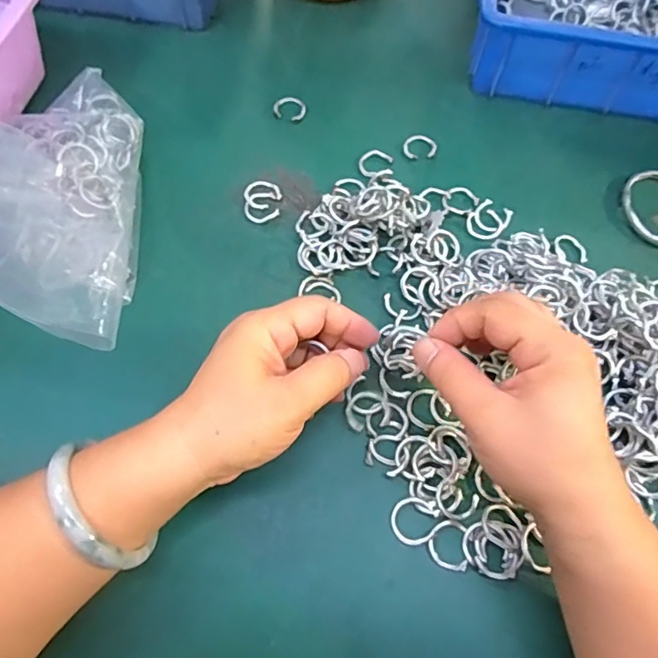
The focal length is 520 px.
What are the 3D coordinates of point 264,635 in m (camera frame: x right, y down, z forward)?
(-0.034, 0.161, 0.276)

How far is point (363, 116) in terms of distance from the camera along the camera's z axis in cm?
42.7

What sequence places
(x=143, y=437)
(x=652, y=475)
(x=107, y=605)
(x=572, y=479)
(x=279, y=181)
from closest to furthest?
(x=572, y=479) → (x=143, y=437) → (x=107, y=605) → (x=652, y=475) → (x=279, y=181)

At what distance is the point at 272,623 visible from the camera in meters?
0.28

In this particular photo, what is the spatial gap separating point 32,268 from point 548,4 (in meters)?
0.49

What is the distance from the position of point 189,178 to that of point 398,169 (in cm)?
15.9

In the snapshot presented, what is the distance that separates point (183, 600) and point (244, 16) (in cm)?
47.6

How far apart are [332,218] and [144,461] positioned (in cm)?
21.2

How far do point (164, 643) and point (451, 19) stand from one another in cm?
52.0

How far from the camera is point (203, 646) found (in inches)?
10.72

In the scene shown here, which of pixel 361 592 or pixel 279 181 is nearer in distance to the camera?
pixel 361 592

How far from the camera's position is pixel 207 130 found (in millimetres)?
415

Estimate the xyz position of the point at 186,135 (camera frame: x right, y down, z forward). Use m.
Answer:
(-0.112, -0.152, 0.411)

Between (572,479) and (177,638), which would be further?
(177,638)

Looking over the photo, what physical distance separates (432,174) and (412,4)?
0.19 m

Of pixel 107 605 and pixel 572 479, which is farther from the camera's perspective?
pixel 107 605

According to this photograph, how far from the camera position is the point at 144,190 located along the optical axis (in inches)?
15.25

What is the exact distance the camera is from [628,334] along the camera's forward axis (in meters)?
0.33

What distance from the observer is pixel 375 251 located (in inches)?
14.44

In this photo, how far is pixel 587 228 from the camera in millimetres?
386

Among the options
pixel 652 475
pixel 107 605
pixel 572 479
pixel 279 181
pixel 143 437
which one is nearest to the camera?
pixel 572 479

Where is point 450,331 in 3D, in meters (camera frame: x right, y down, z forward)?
(0.061, 0.001, 0.261)

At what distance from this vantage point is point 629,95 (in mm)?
413
